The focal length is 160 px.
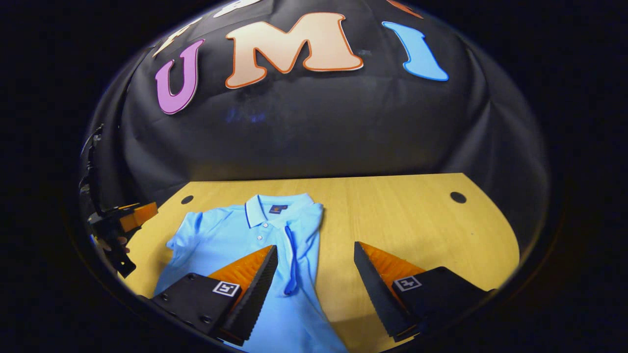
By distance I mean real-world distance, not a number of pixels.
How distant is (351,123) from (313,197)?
0.755 feet

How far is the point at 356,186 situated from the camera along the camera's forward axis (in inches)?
15.94

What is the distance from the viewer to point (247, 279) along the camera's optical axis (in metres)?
0.08

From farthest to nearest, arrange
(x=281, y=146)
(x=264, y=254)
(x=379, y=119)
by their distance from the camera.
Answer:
(x=281, y=146)
(x=379, y=119)
(x=264, y=254)

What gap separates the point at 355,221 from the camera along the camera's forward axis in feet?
0.96

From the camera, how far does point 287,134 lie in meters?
0.39

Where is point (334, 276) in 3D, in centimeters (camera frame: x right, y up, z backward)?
(3.0, -16.4, -19.2)

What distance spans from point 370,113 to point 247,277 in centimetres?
41.6

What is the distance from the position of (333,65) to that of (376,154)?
0.29 metres

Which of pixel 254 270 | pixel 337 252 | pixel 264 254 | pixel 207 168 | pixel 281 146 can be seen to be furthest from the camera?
pixel 207 168

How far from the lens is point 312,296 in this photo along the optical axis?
0.521 ft

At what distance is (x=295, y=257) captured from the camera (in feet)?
0.72

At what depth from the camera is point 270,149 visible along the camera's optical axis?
415 millimetres

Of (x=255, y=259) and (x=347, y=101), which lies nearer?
(x=255, y=259)

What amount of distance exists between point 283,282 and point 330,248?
10.3 centimetres

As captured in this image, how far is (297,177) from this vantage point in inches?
18.41

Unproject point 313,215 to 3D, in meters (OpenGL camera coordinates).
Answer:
(-0.001, -0.076, -0.289)

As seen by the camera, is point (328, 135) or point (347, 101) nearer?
point (347, 101)

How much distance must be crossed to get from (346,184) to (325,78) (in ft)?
1.04

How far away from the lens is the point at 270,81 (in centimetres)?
30.0

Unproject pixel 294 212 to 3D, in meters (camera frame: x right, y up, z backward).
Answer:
(-0.042, -0.076, -0.317)

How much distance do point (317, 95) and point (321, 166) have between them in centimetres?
22.0

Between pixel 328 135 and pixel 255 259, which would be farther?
pixel 328 135
